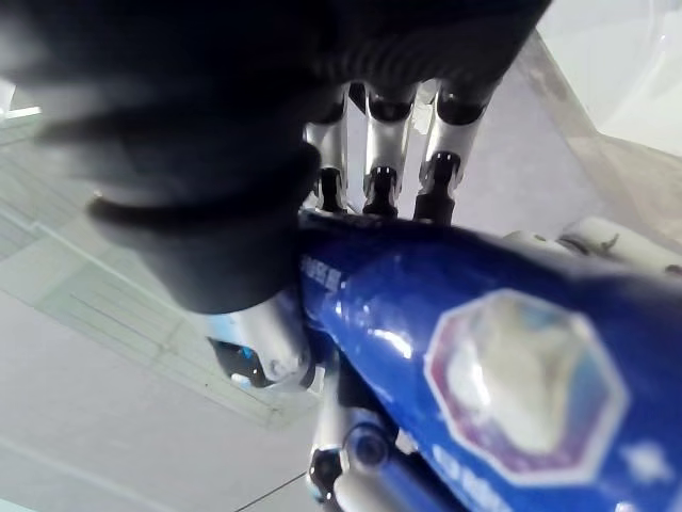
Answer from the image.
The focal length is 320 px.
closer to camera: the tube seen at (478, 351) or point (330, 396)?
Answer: the tube seen at (478, 351)
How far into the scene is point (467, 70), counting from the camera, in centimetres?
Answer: 7.0 cm.
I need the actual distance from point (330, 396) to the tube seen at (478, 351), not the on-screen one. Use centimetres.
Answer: approx 4.5 cm
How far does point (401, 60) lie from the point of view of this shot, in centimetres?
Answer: Approximately 6.2 cm.
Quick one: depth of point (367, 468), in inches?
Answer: 2.8 in, roughly.
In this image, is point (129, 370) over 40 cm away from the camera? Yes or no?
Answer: yes
